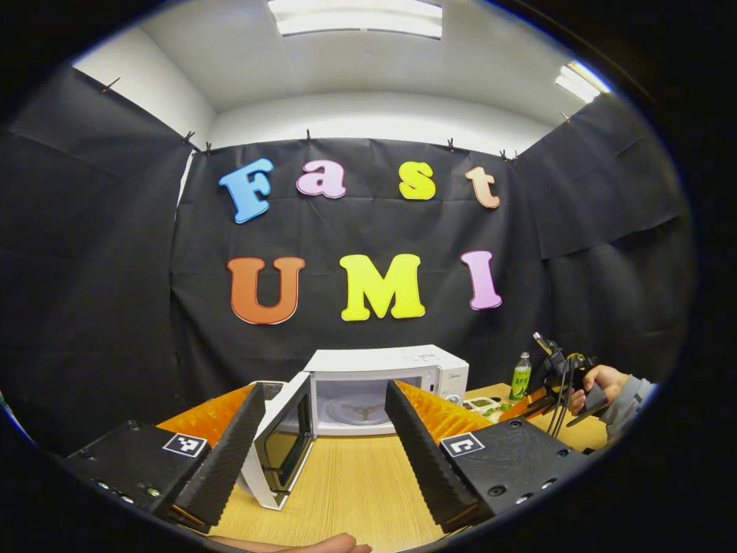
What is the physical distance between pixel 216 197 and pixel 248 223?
23.1cm

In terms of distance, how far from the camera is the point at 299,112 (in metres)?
1.440

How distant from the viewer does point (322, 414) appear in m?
0.571

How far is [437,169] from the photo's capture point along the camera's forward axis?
1.115 metres

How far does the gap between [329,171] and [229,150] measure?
1.767 feet

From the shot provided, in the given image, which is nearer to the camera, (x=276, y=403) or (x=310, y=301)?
(x=276, y=403)

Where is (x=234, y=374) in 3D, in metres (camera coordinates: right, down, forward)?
(-0.504, 0.434, 0.776)

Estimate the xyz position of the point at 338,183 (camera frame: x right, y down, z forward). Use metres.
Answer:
(-0.124, -0.476, 1.025)

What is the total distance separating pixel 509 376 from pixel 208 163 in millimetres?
1855

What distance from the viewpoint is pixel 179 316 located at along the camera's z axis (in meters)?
0.745

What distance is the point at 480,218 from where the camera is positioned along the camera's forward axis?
108.1 centimetres

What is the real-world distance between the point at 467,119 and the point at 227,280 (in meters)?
1.916

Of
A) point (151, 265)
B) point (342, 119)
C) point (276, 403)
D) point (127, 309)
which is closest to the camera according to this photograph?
point (276, 403)

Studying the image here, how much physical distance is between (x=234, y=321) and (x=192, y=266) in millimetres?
312

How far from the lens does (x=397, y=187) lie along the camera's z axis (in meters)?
1.066

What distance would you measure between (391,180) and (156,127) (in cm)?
115.5

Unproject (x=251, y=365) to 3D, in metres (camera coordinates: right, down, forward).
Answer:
(-0.432, 0.385, 0.796)

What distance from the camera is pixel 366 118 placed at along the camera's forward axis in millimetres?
1470

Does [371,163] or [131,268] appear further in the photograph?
[371,163]

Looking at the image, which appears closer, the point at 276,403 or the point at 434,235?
the point at 276,403

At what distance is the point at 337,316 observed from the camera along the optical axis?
2.998 feet

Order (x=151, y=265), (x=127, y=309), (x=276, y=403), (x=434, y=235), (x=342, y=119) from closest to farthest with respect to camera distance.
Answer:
(x=276, y=403) → (x=127, y=309) → (x=151, y=265) → (x=434, y=235) → (x=342, y=119)

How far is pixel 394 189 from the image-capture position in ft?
3.485
